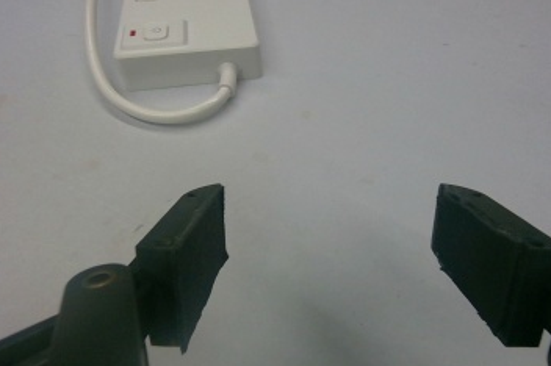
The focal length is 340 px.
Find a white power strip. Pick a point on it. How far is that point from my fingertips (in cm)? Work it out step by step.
Where the fingertips would meet: pixel (325, 205), depth ≈ 11.2 cm
White power strip: pixel (185, 35), depth ≈ 20.8 cm
Ahead = object depth - fingertip depth = 20.8 - 11.2 = 9.6 cm
Right of the fingertips ≈ -7.8 cm
Down from the fingertips ≈ -9.9 cm
Straight-line distance = sqrt(ahead^2 + right^2 + down^2) = sqrt(9.6^2 + (-7.8)^2 + (-9.9)^2) = 15.8 cm
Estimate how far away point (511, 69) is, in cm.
24.2
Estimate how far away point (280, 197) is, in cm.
17.0
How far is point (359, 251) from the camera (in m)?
0.156
